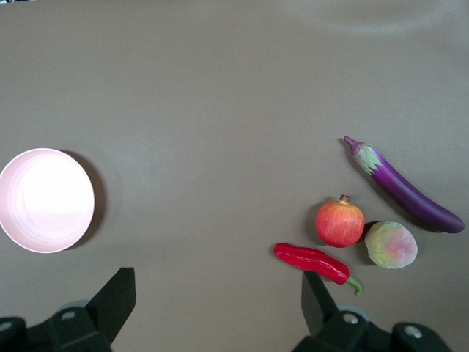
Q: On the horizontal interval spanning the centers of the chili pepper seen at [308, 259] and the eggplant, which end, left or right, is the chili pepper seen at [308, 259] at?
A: left
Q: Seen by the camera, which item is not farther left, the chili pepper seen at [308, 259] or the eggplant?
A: the eggplant
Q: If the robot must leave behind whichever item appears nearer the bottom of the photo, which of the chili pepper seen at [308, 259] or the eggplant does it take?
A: the eggplant
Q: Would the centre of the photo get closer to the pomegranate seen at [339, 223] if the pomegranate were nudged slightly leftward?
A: yes
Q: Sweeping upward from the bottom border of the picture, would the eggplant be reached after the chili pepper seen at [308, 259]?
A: yes
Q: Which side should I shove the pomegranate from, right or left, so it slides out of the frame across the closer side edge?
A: left
